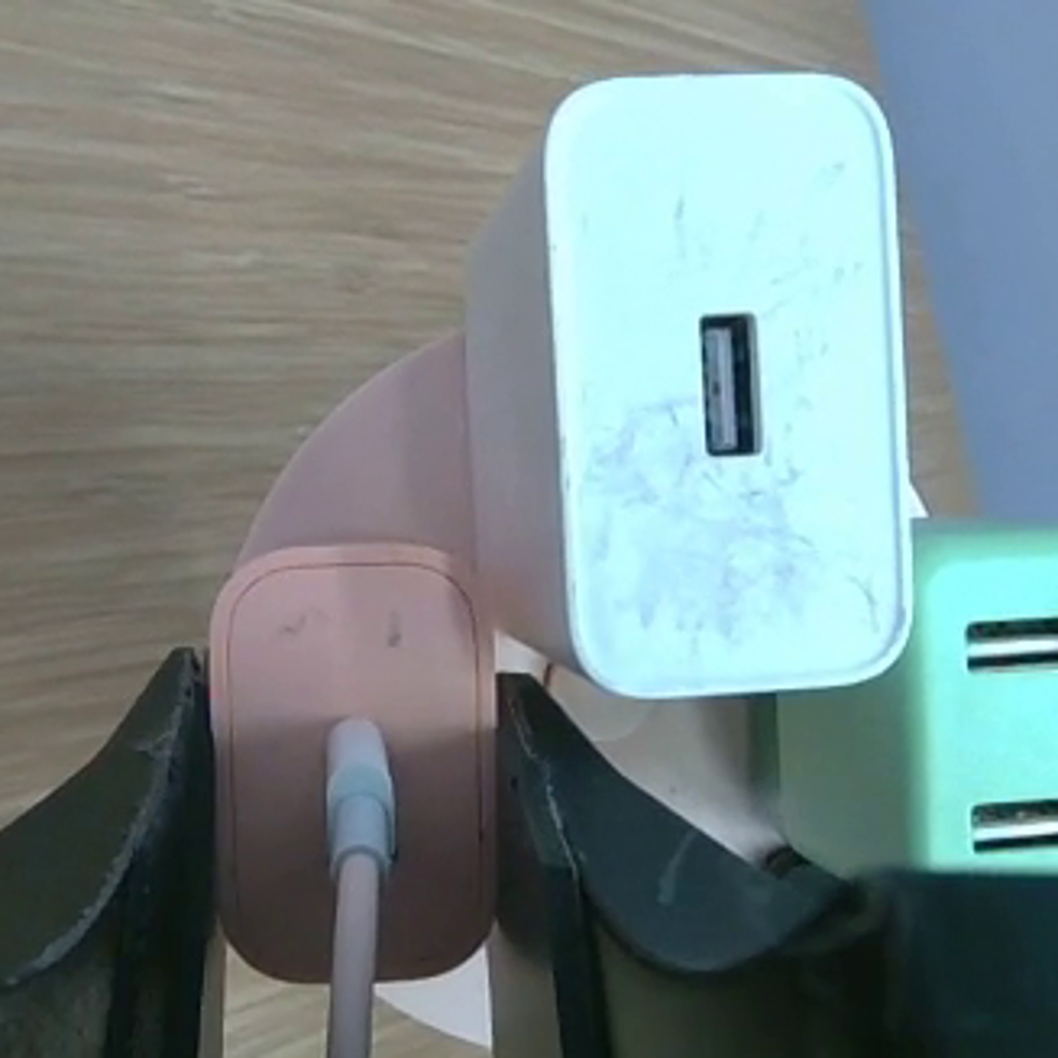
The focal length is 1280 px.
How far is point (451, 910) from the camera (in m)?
0.127
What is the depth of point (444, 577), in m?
0.129
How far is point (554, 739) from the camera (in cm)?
12.0
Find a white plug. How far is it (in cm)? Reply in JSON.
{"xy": [719, 386], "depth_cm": 10.9}
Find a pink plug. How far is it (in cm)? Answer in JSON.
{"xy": [328, 658], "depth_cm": 12.8}
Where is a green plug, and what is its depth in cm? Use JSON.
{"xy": [962, 706], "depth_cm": 12.0}
